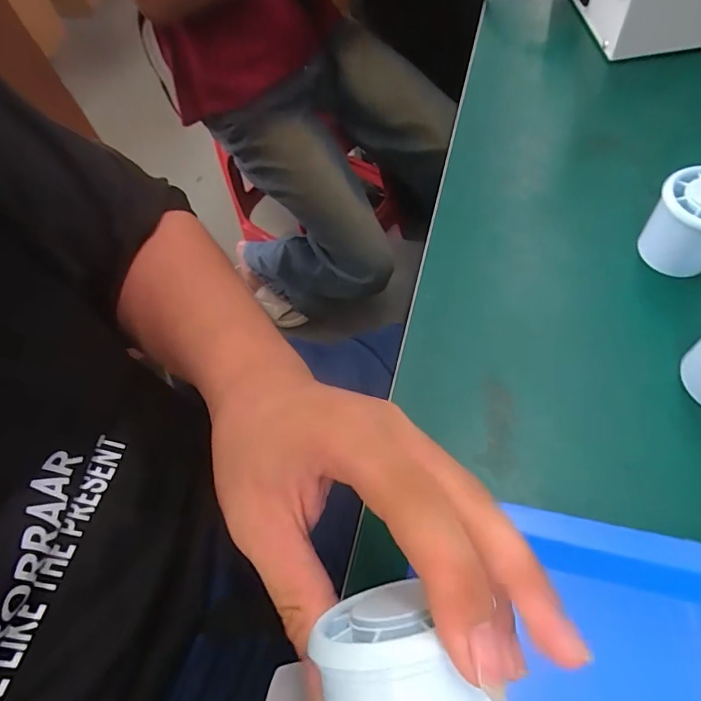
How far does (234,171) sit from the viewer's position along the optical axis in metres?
1.112

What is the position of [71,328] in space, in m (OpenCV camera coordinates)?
(-0.148, -0.012, 0.262)

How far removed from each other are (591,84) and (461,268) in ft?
0.834

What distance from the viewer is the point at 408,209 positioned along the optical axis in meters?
1.304

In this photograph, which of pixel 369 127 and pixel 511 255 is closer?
pixel 511 255

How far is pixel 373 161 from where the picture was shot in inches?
46.73

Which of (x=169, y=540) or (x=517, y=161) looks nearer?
(x=169, y=540)

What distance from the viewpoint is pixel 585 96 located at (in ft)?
1.415

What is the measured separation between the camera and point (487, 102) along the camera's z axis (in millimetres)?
463

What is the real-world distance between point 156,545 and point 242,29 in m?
0.721

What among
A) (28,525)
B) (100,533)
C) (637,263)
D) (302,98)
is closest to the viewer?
(28,525)

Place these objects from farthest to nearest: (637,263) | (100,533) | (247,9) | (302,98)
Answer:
1. (302,98)
2. (247,9)
3. (637,263)
4. (100,533)

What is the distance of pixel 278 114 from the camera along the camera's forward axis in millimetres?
750

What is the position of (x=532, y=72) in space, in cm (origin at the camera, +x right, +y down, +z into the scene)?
(19.0, -28.8, 46.1)

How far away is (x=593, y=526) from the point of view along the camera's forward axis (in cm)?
23.1

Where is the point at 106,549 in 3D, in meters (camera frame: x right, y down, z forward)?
(-0.140, 0.115, 0.285)

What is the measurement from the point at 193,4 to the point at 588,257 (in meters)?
0.689

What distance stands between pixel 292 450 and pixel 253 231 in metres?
1.050

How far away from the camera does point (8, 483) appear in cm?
25.3

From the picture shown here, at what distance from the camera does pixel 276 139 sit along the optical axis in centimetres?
76.5

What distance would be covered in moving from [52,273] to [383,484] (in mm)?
213

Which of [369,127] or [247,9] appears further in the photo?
[369,127]

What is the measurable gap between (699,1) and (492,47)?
0.626ft
